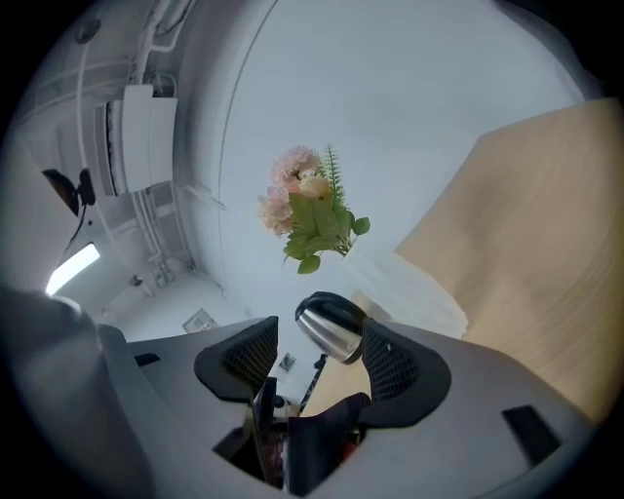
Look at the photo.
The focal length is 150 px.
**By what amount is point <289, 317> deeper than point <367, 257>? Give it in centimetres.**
~133.0 centimeters

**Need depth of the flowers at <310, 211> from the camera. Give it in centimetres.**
~14.9 centimeters

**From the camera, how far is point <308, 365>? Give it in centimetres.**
~203.1 centimeters

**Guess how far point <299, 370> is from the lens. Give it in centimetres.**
~193.8 centimeters

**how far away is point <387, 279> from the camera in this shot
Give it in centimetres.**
~15.0 centimeters

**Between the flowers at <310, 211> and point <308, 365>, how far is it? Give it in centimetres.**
~271.2 centimeters

